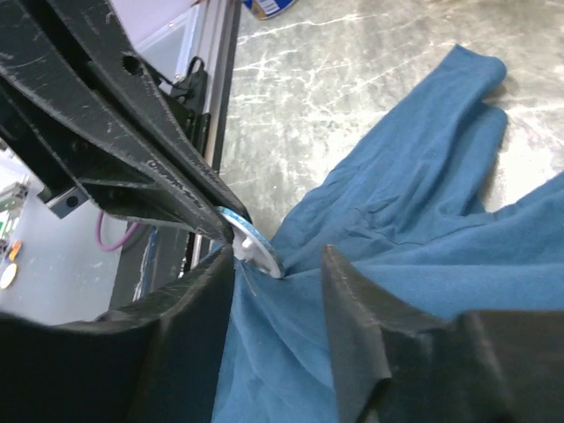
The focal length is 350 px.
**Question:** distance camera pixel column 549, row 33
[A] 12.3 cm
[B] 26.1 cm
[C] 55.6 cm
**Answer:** B

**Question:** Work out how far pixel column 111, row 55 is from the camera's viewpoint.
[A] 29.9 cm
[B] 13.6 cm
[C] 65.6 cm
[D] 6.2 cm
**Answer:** B

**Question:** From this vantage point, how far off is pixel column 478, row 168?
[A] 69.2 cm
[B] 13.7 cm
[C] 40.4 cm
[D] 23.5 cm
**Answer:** D

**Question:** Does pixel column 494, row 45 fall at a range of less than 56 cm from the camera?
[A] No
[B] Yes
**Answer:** B

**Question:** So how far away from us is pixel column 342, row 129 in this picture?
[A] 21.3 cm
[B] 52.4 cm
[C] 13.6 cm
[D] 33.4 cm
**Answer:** D

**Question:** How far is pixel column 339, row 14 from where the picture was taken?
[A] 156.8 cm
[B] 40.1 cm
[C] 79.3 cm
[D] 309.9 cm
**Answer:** B

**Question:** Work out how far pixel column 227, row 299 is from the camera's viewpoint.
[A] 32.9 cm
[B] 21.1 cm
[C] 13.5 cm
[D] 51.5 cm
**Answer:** C

